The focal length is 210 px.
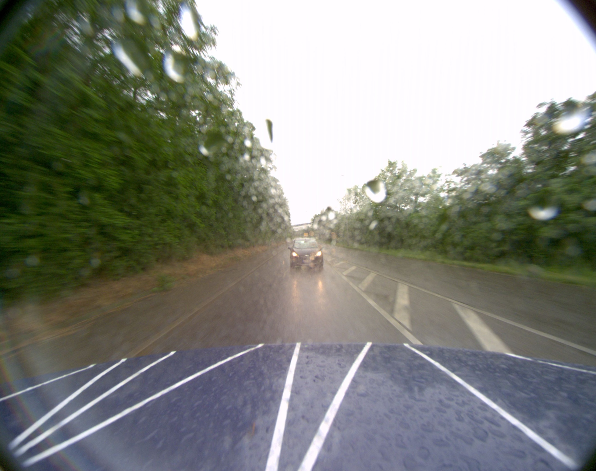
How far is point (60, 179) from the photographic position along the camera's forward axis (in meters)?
4.33

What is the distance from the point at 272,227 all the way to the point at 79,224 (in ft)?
117

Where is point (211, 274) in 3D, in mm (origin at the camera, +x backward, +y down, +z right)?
(-10125, 1795, -4262)

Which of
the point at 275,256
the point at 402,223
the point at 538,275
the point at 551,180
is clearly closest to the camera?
the point at 538,275

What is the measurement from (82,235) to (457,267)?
44.3ft

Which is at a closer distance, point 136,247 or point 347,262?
point 136,247

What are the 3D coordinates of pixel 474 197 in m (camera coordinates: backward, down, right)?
(-10.62, -2.04, 8.89)

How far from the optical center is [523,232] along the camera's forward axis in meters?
8.45

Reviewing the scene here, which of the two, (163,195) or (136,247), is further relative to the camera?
(163,195)

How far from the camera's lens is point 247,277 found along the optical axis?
28.1 feet

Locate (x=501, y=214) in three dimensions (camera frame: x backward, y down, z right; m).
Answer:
(-11.11, -1.25, 10.76)

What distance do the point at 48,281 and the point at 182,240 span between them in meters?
4.87

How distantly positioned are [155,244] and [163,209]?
4.66 feet

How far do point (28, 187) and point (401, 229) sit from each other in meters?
21.8

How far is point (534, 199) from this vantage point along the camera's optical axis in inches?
340

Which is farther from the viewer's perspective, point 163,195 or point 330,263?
point 330,263

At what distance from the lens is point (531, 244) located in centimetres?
908

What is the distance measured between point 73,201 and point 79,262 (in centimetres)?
149

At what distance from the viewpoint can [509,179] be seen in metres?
9.64

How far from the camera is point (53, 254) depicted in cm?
418

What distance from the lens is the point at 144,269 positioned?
6985 mm

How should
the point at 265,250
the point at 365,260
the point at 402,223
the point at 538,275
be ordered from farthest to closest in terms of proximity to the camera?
the point at 265,250
the point at 402,223
the point at 365,260
the point at 538,275

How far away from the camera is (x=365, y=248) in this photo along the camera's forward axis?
79.6 feet
